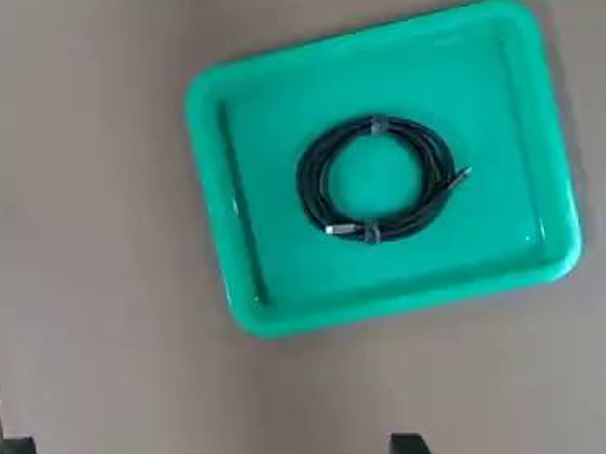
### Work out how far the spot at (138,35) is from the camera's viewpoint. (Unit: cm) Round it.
Approximately 63 centimetres.

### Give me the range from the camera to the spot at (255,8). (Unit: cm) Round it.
About 62 centimetres from the camera.

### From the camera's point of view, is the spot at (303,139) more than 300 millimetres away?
yes

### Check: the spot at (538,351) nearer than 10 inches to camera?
no

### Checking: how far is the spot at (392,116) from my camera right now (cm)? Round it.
62 centimetres.

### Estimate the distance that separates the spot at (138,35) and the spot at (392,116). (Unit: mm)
My estimate is 269 millimetres.

